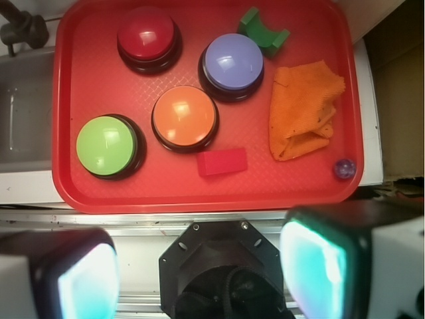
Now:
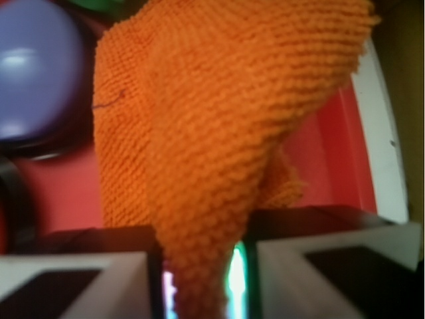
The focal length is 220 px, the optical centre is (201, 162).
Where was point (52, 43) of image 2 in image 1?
[253, 58]
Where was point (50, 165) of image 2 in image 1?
[227, 105]
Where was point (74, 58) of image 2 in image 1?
[260, 65]
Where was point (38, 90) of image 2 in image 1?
[246, 74]
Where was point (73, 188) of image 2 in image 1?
[236, 115]
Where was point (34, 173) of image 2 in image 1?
[220, 107]
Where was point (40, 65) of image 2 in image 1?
[248, 65]
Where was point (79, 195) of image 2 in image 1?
[238, 119]
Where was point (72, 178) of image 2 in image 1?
[236, 111]
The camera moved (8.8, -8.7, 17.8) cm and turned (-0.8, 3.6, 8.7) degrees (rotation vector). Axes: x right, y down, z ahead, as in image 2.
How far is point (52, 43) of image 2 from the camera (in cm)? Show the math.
In image 1: (253, 58)
Lens distortion: too large to triangulate
Depth by eye ~ 8.5 cm
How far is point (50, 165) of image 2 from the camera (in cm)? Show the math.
In image 1: (227, 105)
Lens distortion: too large to triangulate
Depth by eye ~ 11.8 cm
